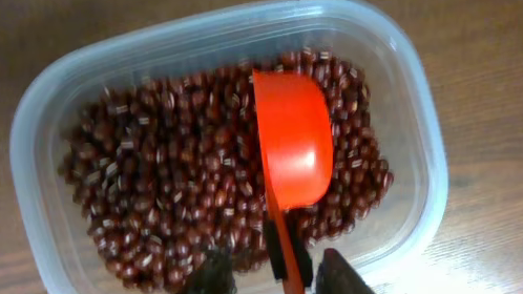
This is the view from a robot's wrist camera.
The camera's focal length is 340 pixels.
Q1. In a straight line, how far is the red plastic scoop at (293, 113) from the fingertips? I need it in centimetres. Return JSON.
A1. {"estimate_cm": 6.0}

